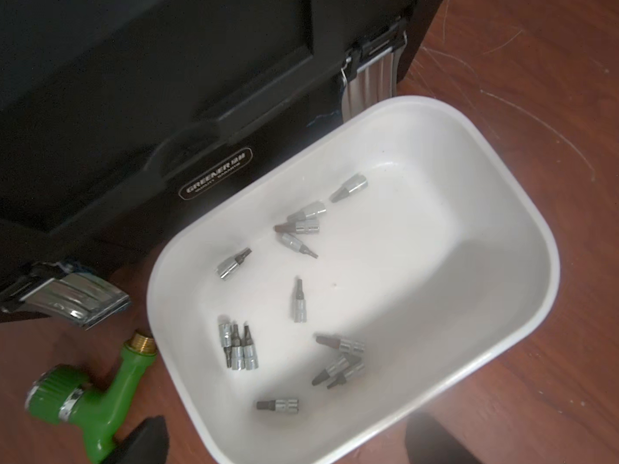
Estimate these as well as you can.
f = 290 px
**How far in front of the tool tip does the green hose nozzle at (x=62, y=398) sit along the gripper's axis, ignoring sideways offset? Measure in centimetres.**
9.8 centimetres

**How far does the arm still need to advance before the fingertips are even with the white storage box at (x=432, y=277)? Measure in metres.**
0.144 metres

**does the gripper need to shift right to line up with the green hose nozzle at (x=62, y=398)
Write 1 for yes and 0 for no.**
0

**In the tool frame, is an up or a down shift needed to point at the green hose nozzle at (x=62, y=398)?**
down

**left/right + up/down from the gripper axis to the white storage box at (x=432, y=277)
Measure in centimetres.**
right 11.7 centimetres and down 3.3 centimetres

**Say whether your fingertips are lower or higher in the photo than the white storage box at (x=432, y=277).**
lower

